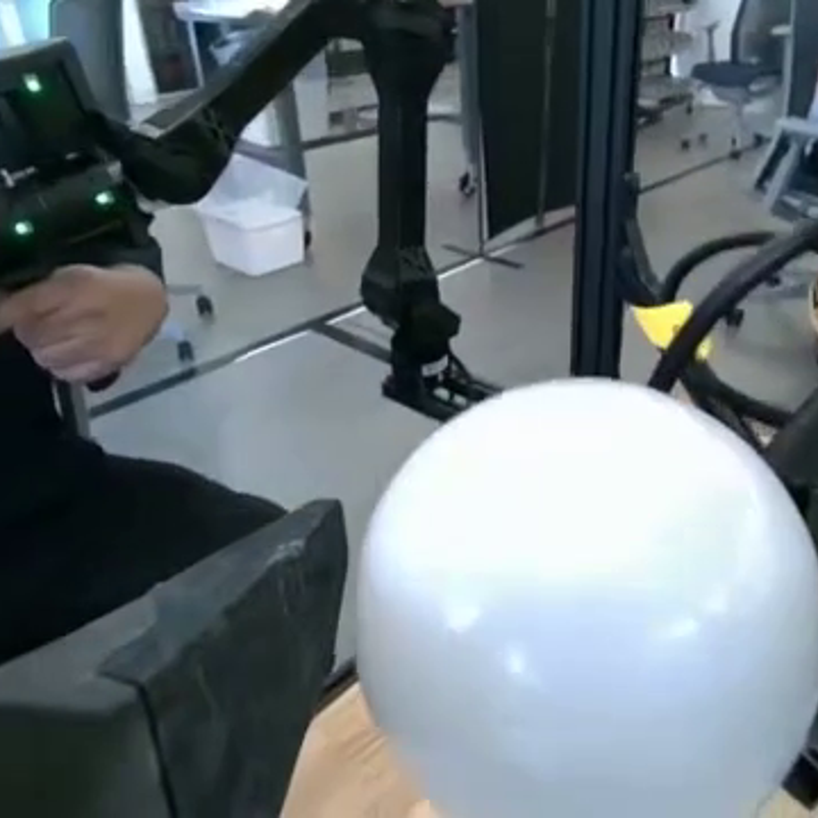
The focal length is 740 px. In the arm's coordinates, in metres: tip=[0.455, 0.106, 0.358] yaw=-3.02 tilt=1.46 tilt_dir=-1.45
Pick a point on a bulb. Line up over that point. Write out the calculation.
Bulb: at (596, 628)
Going straight down, the gripper lands at: (572, 541)
Error right in the image ≈ 0.000 m
Error up in the image ≈ -0.026 m
Image right, in the arm's axes = (cos(yaw), sin(yaw)) = (cos(-3.02), sin(-3.02)) = (-0.993, -0.121)
Image up, in the arm's axes = (-sin(yaw), cos(yaw)) = (0.121, -0.993)
Move = error right × image right + error up × image up = 0.000 × (-0.993, -0.121) + (-0.026) × (0.121, -0.993) = (-0.003, 0.026) m
Target = tip + move = (0.455, 0.106) + (-0.003, 0.026) = (0.452, 0.132) m
Distance to move = √((-0.003)² + 0.026²) = 0.026 m
Lined up before the move (within 0.02 m)? 0.026 ≥ 0.02, so no
